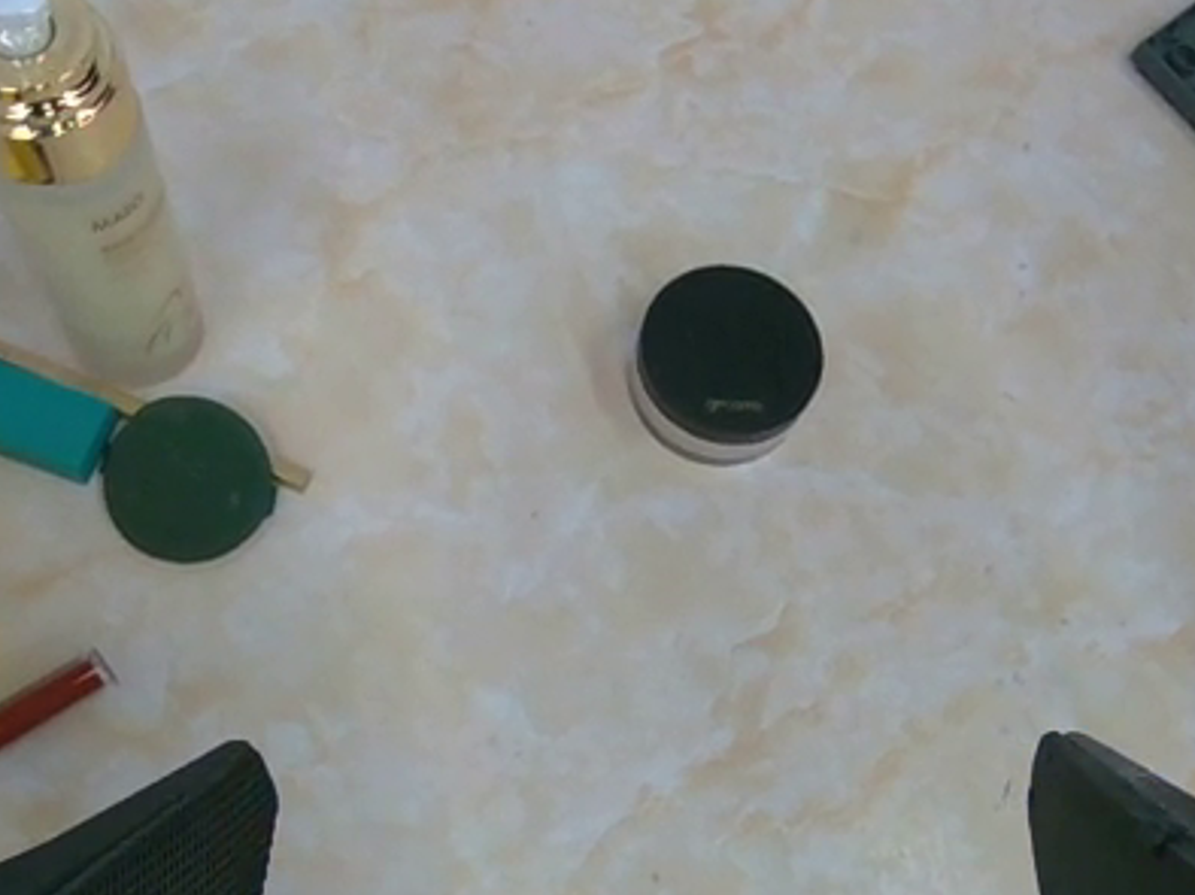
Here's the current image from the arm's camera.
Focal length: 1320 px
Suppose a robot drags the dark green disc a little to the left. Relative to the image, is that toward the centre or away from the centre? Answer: away from the centre
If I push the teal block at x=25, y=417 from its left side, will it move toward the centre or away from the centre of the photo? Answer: toward the centre
